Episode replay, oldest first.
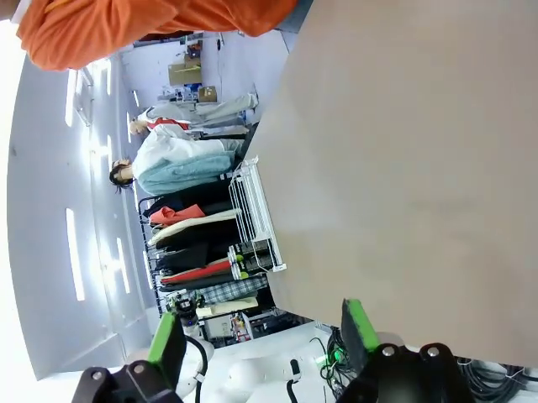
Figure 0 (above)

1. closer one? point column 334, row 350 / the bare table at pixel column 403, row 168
bare table at pixel column 403, row 168
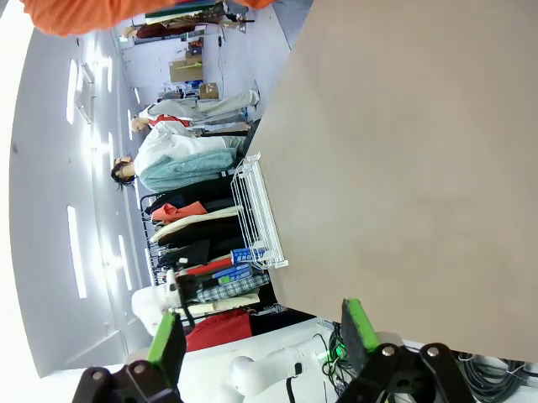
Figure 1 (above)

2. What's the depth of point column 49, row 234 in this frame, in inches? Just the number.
100.5
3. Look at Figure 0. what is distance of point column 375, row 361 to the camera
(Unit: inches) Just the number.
3.5
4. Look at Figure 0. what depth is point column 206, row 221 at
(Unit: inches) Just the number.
79.6
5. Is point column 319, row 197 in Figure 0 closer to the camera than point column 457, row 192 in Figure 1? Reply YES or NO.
NO
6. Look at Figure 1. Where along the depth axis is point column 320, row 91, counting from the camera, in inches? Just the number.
22.8
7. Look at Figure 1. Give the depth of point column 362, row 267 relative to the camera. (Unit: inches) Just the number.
21.8
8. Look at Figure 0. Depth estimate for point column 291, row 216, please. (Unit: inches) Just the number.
35.5
